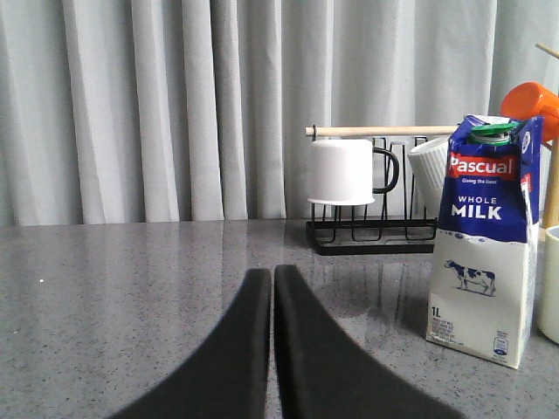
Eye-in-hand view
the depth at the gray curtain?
73.7 centimeters.
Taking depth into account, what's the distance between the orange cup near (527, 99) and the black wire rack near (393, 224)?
27.6 centimeters.
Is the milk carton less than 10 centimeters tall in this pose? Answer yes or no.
No.
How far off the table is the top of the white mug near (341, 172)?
15.5 centimeters.
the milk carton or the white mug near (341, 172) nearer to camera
The milk carton.
